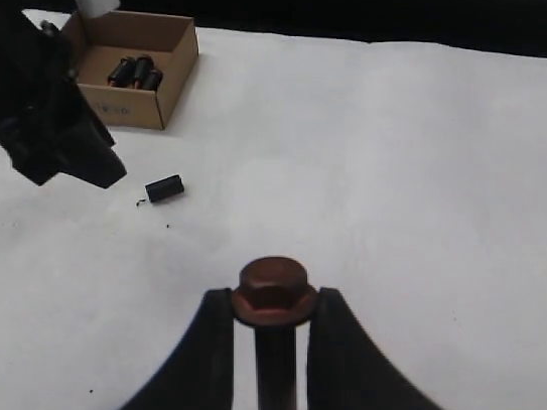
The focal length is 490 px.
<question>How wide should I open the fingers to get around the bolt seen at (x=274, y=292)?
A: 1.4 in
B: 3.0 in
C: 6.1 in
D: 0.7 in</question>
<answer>D</answer>
